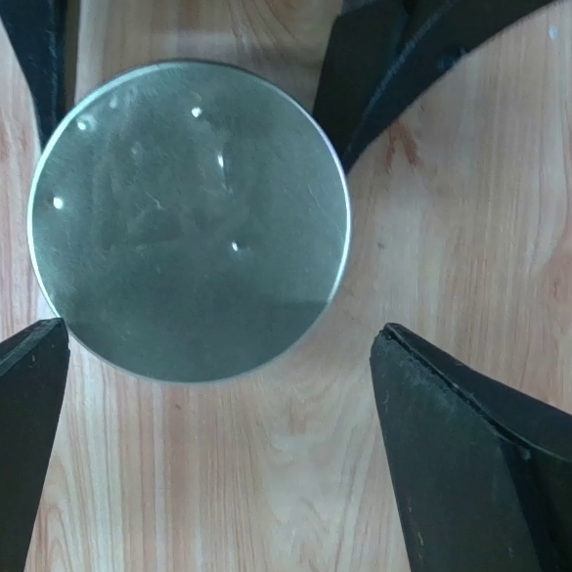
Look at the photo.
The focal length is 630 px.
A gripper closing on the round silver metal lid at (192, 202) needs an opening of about 8 centimetres.
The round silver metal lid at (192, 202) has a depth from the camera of 16 centimetres.
